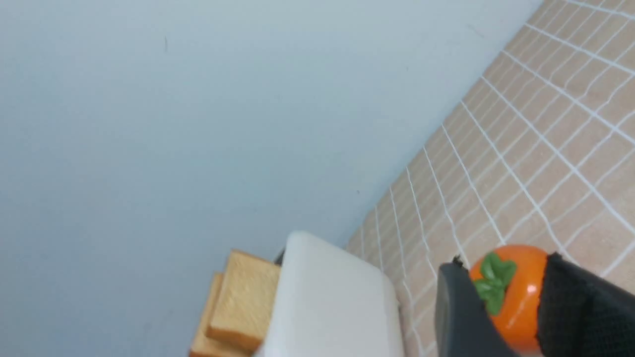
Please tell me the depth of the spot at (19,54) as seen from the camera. Its depth is about 30.3 in.
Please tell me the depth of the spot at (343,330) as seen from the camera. Its depth is about 17.9 in.
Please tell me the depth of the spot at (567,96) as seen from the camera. Its depth is about 19.8 in.
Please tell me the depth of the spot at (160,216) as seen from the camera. Its depth is about 36.4 in.
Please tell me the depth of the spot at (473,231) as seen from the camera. Its depth is about 20.7 in.
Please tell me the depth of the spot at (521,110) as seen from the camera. Its depth is about 22.7 in.
